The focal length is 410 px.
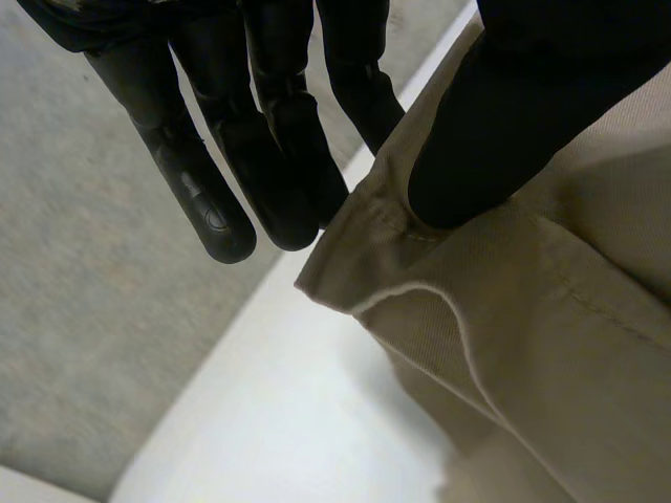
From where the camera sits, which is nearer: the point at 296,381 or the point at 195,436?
the point at 296,381

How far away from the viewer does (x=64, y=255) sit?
499mm

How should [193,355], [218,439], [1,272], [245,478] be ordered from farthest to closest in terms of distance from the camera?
[193,355], [1,272], [218,439], [245,478]

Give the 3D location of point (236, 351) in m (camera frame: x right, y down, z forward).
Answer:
(-0.118, 0.114, 0.484)

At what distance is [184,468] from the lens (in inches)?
16.52

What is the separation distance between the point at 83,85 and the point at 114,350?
33.0cm

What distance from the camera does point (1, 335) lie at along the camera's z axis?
0.488 metres

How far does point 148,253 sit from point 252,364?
21.7cm

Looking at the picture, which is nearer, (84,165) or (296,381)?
(296,381)

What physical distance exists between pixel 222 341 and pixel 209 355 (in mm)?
67

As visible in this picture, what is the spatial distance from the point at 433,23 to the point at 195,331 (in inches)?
22.49

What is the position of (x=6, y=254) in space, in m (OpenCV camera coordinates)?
(-0.386, -0.001, 0.478)

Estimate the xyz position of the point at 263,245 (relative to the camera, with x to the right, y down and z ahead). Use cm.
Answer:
(-10.3, -1.3, 58.4)

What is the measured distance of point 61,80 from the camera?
18.56 inches

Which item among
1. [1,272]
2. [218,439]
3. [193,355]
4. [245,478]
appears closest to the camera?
[245,478]

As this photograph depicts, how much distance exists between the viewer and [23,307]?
0.492 m

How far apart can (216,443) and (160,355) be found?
8.06 inches

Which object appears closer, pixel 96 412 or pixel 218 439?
pixel 218 439

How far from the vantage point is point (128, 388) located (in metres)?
0.549

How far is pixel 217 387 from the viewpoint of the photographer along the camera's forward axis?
0.471m

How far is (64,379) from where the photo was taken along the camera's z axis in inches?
20.48

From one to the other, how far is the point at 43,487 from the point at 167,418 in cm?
15.0

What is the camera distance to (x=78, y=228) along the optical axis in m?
0.500
